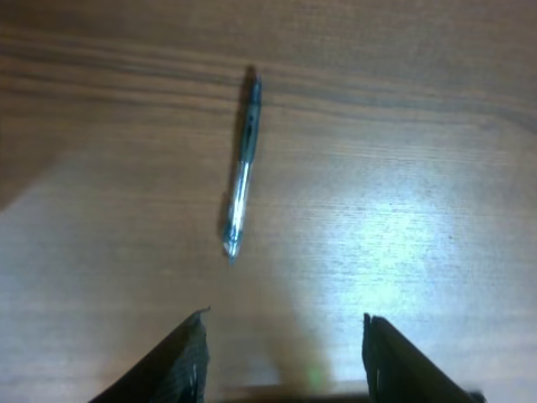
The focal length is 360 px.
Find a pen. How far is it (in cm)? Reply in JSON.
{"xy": [250, 132], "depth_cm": 24.3}
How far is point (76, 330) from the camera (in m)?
0.307
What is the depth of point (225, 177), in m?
0.262
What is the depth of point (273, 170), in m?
0.264
